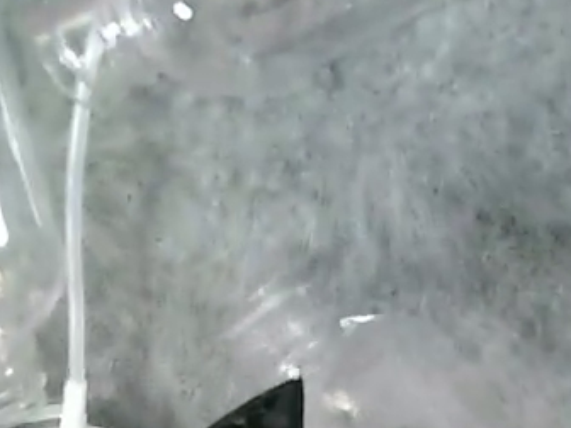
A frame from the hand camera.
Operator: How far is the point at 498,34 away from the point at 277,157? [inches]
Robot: 2.0 inches
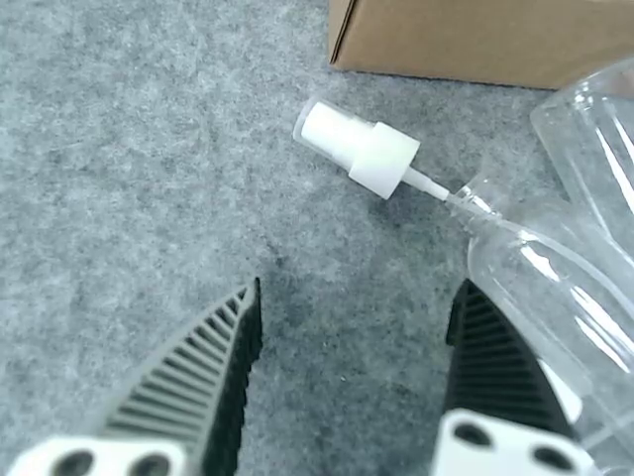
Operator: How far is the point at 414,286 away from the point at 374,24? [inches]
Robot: 3.2 inches
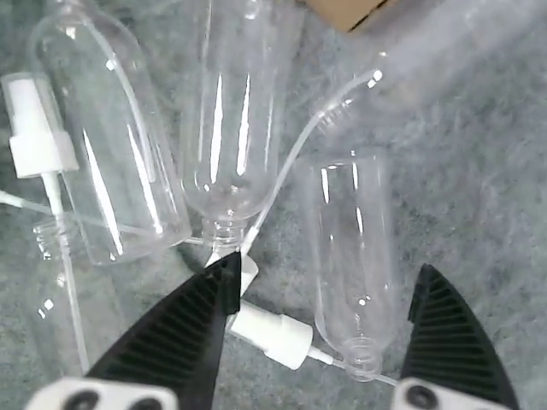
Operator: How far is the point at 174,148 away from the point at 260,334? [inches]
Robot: 3.9 inches
